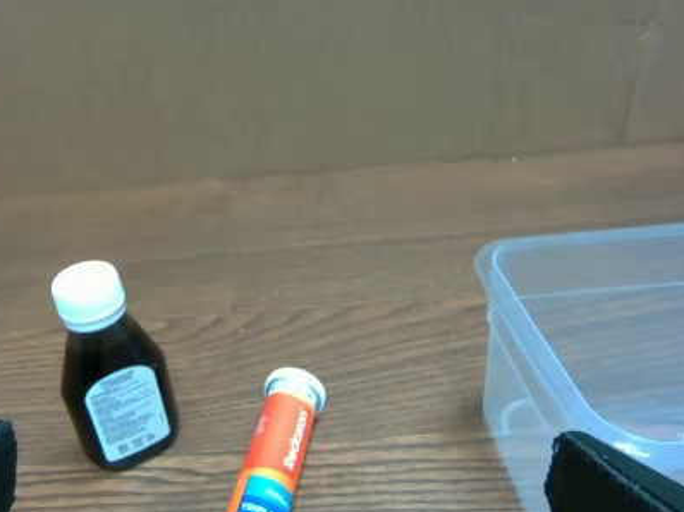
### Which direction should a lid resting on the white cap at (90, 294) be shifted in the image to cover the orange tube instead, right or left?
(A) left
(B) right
B

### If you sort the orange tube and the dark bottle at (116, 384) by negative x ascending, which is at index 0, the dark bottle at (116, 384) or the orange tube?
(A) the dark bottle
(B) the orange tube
B

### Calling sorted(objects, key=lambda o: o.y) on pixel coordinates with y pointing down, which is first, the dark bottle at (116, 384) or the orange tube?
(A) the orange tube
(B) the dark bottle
B

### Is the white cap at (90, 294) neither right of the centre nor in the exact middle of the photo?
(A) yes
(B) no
A

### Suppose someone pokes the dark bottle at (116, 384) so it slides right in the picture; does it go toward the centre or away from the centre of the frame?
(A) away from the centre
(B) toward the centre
B

